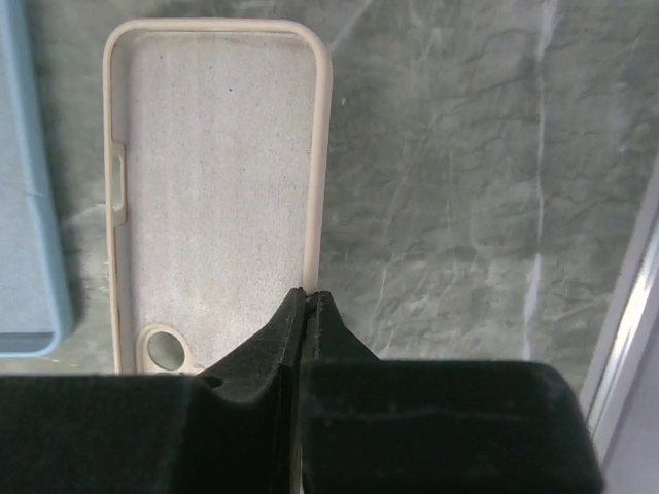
(1) Camera-to-pixel <422, 114> range? Reply in plain English.
Solution: Somewhere near 169 millimeters.
(2) Looking at this photo, what's the depth of pixel <43, 219>? Reply in plain English.
Solution: Depth: 167 millimeters.
(3) depth of pixel <471, 186>
Reply in plain English.
Solution: Close to 180 millimeters.
(4) In this picture, how far from the camera is pixel <574, 161>? Reply in plain English.
Solution: About 179 millimeters.
(5) For this image, determine the depth of pixel <358, 51>. Reply in plain English.
Solution: Maybe 161 millimeters.
(6) Let me know the depth of pixel <317, 231>. Reply in plain English.
Solution: Close to 145 millimeters.
(7) In this photo, does pixel <542, 186> lie less than 400 millimeters from the point the shot was taken from?
Solution: yes
